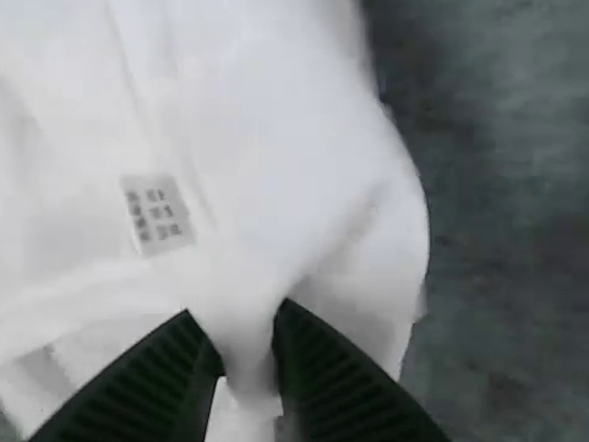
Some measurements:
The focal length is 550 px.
[request] From the camera, how far is point (394, 12)? A rough figure will do.
[reply] Depth: 15 centimeters.
[request] Tell me the distance from the viewpoint to point (413, 123). A rough figure will do.
[reply] Depth: 16 centimeters.
[request] Point (479, 380) is how far from the camera? A rough figure will do.
[reply] Estimated at 20 centimeters.
[request] Please report the distance between the lens and point (572, 159). A rough figure will do.
[reply] The camera is 16 centimeters from point (572, 159).
[request] What's the depth of point (356, 364) in this frame? A rough figure will do.
[reply] 11 centimeters or so.
